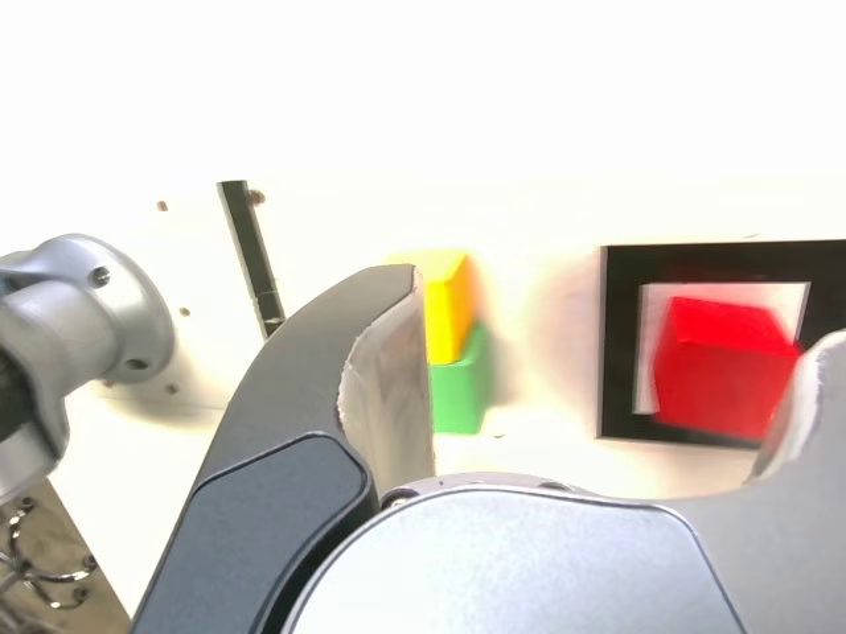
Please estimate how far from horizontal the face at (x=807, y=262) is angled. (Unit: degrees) 1 degree
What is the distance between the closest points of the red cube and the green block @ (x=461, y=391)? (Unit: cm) 7.3 centimeters
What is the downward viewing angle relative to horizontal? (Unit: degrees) 58 degrees
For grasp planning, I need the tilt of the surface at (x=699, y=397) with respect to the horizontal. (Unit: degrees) 6 degrees
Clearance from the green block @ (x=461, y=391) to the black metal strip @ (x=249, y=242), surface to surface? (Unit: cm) 10.2 centimeters
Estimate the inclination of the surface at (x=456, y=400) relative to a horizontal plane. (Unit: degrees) 8 degrees
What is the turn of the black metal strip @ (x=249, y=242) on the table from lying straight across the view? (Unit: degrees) 81 degrees
